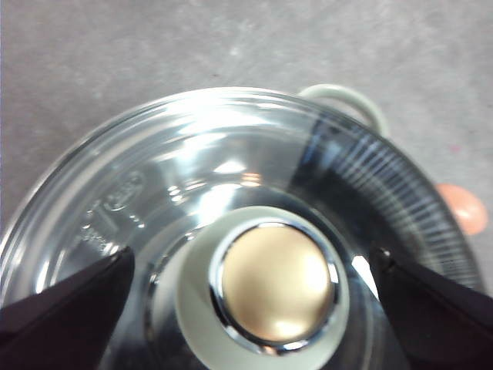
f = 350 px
Q1. Suppose you drive the end effector forward by 4 centimeters. Would you still come up short of the lid?
A1. Yep

Q2. how far sideways is the lid from the tool tip
Give it in cm.
A2. left: 3.9

